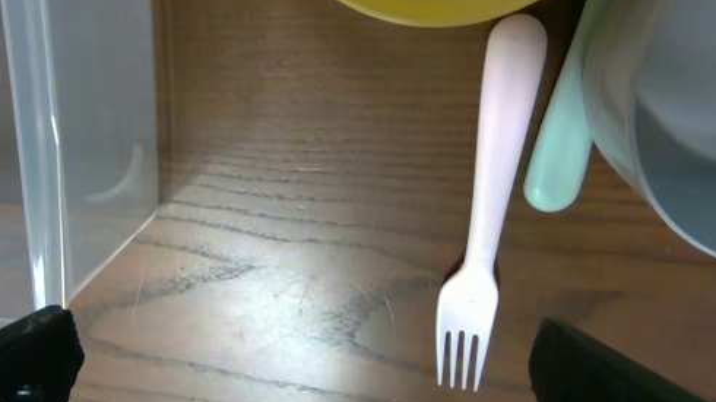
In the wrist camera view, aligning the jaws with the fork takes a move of 82 millimetres right and 39 millimetres up.
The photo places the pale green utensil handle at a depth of 188 millimetres.
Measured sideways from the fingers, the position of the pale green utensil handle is 102 millimetres right.
